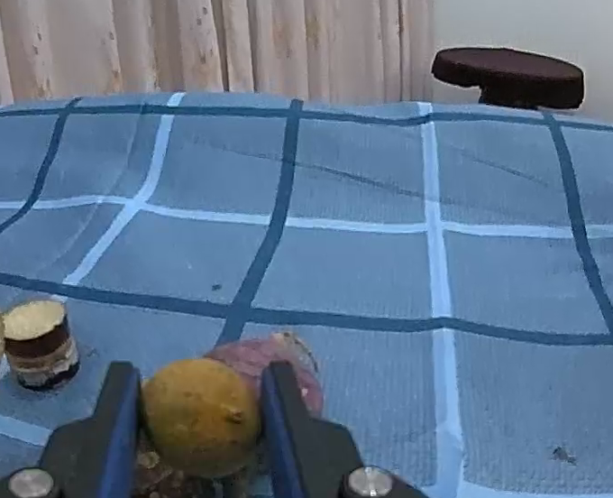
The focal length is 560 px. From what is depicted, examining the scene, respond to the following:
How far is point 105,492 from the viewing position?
0.243ft

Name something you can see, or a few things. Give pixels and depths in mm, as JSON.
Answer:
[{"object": "yellow-brown round fruit", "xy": [202, 418], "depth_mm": 106}]

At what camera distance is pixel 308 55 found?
1848mm

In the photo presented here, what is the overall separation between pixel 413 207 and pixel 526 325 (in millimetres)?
128

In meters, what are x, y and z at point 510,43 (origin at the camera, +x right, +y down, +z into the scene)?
(0.965, -0.907, 2.279)

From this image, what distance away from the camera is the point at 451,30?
7.838ft

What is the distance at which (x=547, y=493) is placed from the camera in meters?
0.179

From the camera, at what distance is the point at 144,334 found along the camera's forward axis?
0.263m

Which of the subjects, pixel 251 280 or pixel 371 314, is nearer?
pixel 371 314

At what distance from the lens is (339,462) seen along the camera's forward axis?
88 mm

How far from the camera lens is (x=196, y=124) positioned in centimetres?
42.5

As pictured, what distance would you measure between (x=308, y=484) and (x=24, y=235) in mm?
344

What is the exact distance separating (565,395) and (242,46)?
4.899 feet

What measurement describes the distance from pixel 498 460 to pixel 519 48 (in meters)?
2.464

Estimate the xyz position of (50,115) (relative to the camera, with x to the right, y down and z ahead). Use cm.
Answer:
(-22.6, -12.1, 44.8)

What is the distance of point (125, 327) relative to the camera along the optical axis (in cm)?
26.7

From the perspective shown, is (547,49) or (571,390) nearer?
(571,390)

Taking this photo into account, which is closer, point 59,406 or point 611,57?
point 59,406
